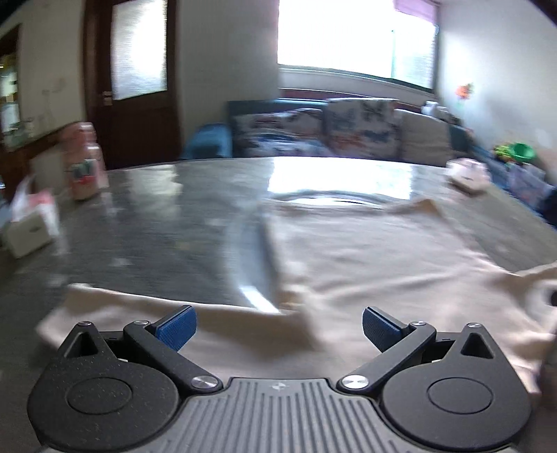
Can you tell me whether the surface at (384, 99) or the surface at (111, 187) is closer to the camera? -> Between the surface at (384, 99) and the surface at (111, 187), the one that comes first in depth is the surface at (111, 187).
What's the z-distance of the surface at (354, 208) from the camera? -> As far as I can tell, the surface at (354, 208) is 372 mm from the camera.
The surface at (388, 95) and the surface at (381, 182): which one is nearer to the camera? -> Between the surface at (388, 95) and the surface at (381, 182), the lens is nearest to the surface at (381, 182).
Which one's further back, the surface at (252, 44) or the surface at (350, 194)? -> Between the surface at (252, 44) and the surface at (350, 194), the object deeper in the scene is the surface at (252, 44).
If I drew a straight line from the surface at (111, 187) to the surface at (354, 208), how long would it be? -> The surface at (111, 187) and the surface at (354, 208) are 462 mm apart.
Could you work out the distance between the surface at (388, 95) and the surface at (350, 194)? -> Taking depth into account, the surface at (388, 95) and the surface at (350, 194) are 2652 mm apart.
